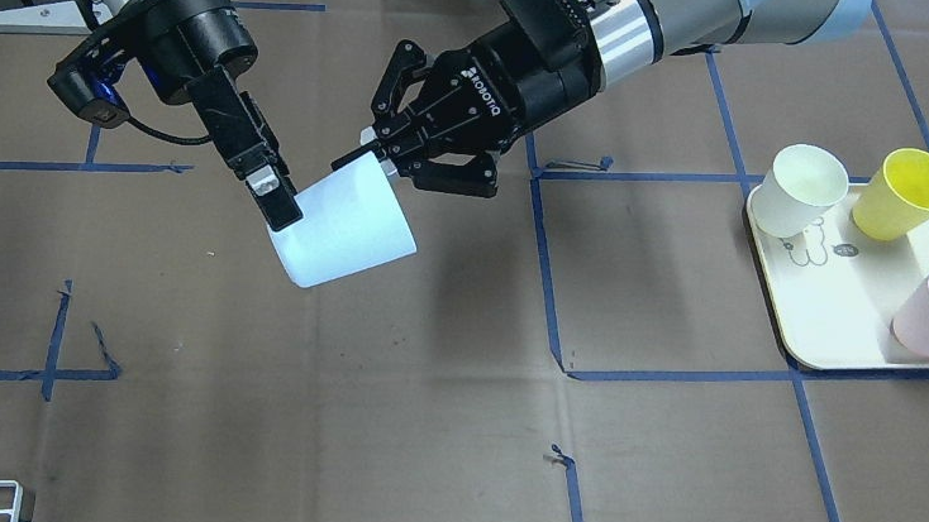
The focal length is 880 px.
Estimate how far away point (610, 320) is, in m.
0.90
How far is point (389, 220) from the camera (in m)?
0.57
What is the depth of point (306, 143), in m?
0.99
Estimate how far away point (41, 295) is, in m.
0.88
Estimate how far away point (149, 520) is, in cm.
77.6
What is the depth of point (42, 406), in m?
0.83
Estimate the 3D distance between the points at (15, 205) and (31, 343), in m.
0.16
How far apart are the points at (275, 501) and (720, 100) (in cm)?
68.8
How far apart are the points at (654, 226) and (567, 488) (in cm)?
31.0
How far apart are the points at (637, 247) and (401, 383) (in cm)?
29.8
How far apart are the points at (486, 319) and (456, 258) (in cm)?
7.5
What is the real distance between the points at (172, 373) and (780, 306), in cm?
61.8
